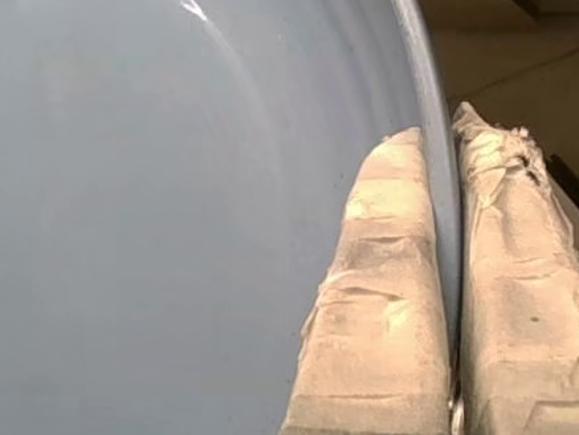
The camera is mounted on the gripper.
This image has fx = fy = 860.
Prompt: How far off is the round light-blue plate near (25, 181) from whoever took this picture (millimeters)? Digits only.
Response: 195

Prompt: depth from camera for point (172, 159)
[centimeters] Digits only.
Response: 17.8

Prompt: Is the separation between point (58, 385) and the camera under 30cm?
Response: Yes.

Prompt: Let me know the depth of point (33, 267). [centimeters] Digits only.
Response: 19.5

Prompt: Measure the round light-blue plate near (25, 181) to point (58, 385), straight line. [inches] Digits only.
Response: 1.8

